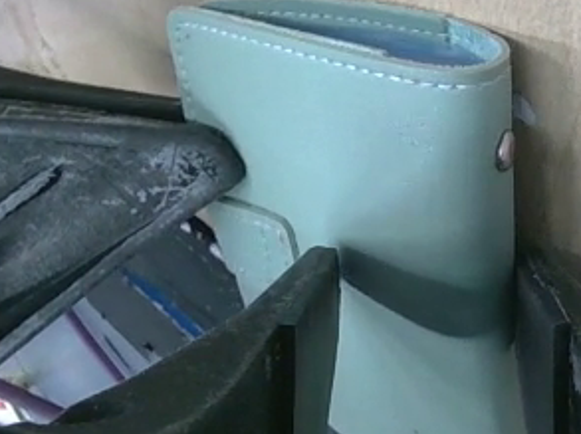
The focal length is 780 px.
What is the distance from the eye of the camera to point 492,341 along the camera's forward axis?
0.14 meters

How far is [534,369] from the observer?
117mm

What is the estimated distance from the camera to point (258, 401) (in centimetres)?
8.4

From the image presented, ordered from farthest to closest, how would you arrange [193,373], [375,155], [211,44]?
[211,44] → [375,155] → [193,373]

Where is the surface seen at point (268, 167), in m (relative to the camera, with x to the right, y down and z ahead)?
(-0.004, -0.010, 0.159)

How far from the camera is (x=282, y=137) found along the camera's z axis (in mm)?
149

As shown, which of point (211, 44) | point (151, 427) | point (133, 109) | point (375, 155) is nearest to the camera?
point (151, 427)

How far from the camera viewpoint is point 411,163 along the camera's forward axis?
12.4 centimetres

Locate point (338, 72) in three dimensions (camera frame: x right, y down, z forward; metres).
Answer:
(0.008, -0.024, 0.127)

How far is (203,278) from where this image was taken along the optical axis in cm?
29.6

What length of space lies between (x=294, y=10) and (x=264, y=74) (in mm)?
17

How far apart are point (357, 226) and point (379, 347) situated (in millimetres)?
30

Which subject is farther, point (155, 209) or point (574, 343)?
point (155, 209)

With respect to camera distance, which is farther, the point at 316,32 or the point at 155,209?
the point at 155,209

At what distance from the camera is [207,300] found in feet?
0.99

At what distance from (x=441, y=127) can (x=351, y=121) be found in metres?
0.02

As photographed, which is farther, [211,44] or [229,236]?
[229,236]

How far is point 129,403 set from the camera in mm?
80

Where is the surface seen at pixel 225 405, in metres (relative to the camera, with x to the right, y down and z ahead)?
(-0.006, 0.018, 0.078)

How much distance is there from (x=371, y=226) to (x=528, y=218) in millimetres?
29

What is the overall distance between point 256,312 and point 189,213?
6.3 cm

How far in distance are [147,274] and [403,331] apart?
0.698 feet

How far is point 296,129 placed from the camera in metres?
0.14
